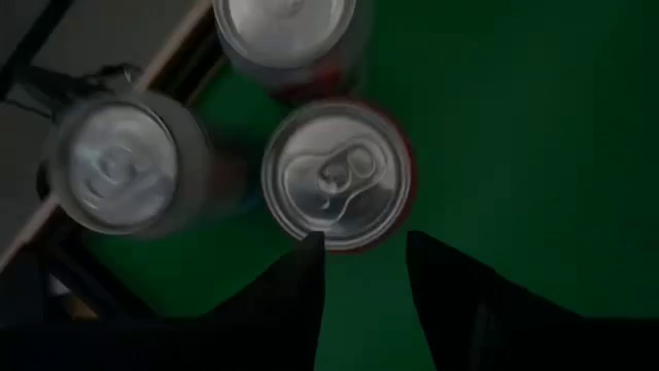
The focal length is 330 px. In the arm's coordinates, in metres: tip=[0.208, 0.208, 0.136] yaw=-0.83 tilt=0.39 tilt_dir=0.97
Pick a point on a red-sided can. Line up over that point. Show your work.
Red-sided can: pixel (338, 172)
Where the gripper would land: (363, 242)
Gap right in the image ≈ -0.008 m
Gap up in the image ≈ 0.025 m
Image right, in the arm's axes = (cos(yaw), sin(yaw)) = (cos(-0.83), sin(-0.83)) = (0.675, -0.738)
Image up, in the arm's axes = (-sin(yaw), cos(yaw)) = (0.738, 0.675)
Move = gap right * image right + gap up * image up = -0.008 * (0.675, -0.738) + 0.025 * (0.738, 0.675) = (0.013, 0.023) m
New position = tip + move = (0.208, 0.208) + (0.013, 0.023) = (0.221, 0.231) m
Distance to move = sqrt(0.013^2 + 0.023^2) = 0.026 m
Lined up before the move (within 0.02 m)? 0.026 >= 0.02, so no
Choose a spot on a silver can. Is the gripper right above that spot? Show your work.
Silver can: pixel (122, 164)
Where the gripper would land: (363, 242)
Gap right in the image ≈ -0.094 m
Gap up in the image ≈ 0.030 m
Image right, in the arm's axes = (cos(yaw), sin(yaw)) = (cos(-0.83), sin(-0.83)) = (0.675, -0.738)
Image up, in the arm's axes = (-sin(yaw), cos(yaw)) = (0.738, 0.675)
Move = gap right * image right + gap up * image up = -0.094 * (0.675, -0.738) + 0.030 * (0.738, 0.675) = (-0.041, 0.090) m
New position = tip + move = (0.208, 0.208) + (-0.041, 0.090) = (0.167, 0.298) m
Distance to move = sqrt((-0.041)^2 + 0.090^2) = 0.099 m
Lined up (within 0.02 m)? 0.099 >= 0.02, so no
